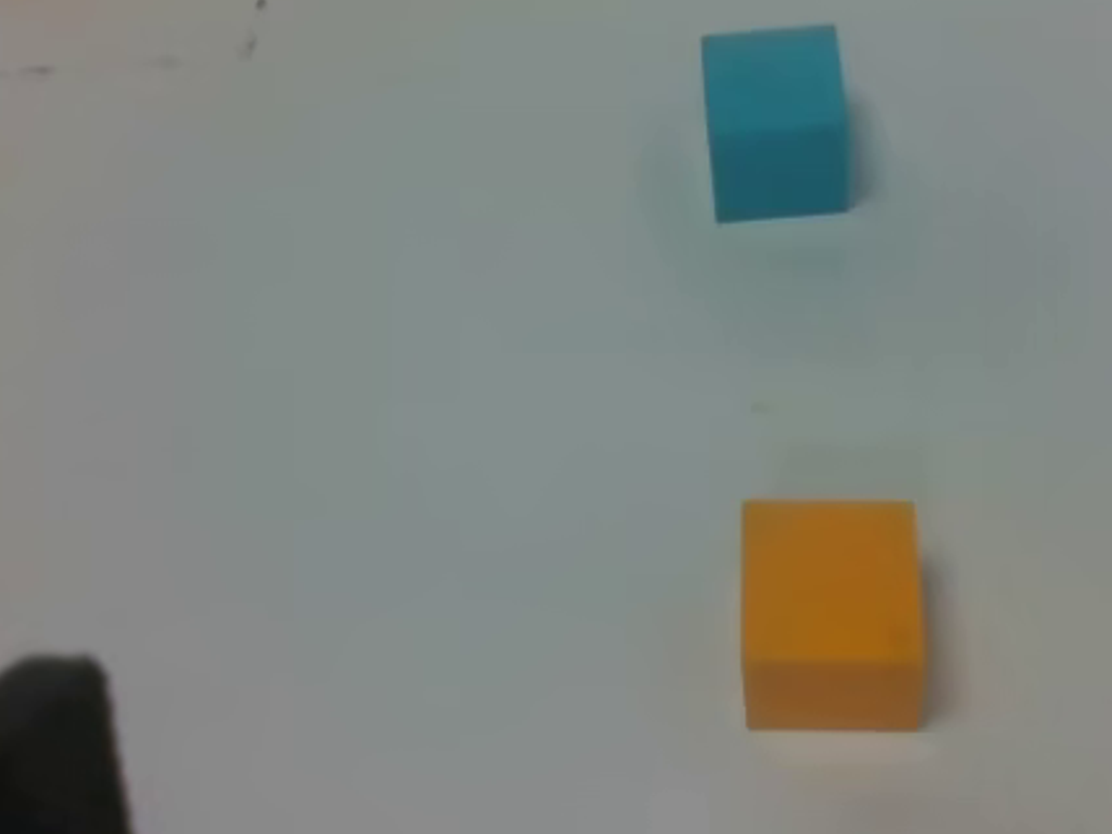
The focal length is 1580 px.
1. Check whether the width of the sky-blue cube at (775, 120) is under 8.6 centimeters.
yes
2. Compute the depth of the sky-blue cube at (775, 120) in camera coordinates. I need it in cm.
44.3 centimeters
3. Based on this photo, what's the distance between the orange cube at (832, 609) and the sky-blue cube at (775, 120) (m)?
0.153 meters
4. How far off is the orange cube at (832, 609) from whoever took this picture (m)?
0.347 meters
